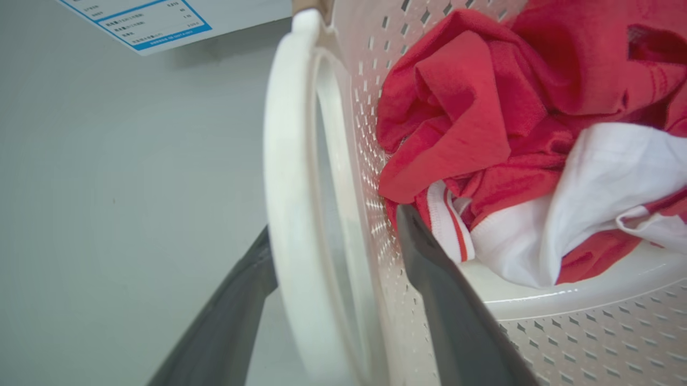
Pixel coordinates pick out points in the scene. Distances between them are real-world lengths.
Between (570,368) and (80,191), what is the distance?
1.508 feet

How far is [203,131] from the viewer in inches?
10.19

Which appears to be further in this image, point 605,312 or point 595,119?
point 605,312

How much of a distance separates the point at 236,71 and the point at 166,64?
0.082 m

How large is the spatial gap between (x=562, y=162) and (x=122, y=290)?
1.216 ft

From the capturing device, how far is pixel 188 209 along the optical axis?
0.837 ft

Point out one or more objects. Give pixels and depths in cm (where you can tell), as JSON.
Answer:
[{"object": "blue-bordered label", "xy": [139, 22], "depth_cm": 19.4}, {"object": "handle", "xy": [284, 161]}]

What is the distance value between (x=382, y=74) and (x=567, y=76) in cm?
8.6

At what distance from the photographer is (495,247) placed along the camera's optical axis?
0.134m

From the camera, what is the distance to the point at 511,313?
18.9 cm

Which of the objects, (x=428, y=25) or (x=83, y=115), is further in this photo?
(x=83, y=115)

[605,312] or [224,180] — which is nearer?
[605,312]

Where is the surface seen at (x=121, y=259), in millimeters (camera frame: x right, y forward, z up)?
(-228, 259, -57)

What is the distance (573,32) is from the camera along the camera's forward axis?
10.0 centimetres

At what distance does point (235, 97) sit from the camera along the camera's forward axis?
0.843 feet

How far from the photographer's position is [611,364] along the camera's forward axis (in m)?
0.152

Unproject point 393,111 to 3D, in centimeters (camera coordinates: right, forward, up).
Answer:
(2.9, 15.3, 5.5)

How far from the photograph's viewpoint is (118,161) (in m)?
0.267
